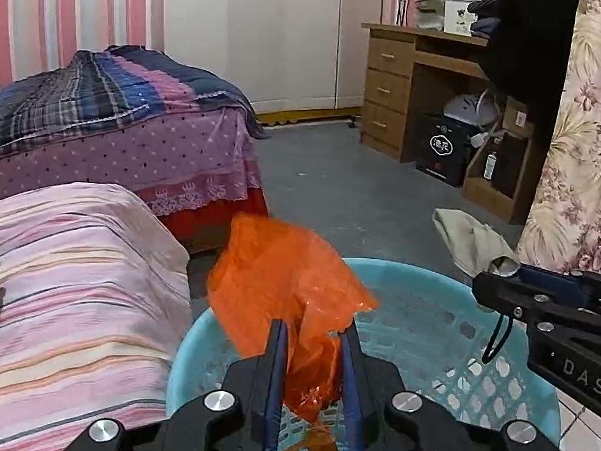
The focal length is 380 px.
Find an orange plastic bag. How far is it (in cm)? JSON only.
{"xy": [261, 283], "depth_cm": 14.8}
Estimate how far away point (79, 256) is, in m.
0.31
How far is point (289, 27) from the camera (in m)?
2.21
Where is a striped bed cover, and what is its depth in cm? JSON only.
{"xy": [89, 324], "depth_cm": 24.1}
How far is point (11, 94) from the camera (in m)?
1.14
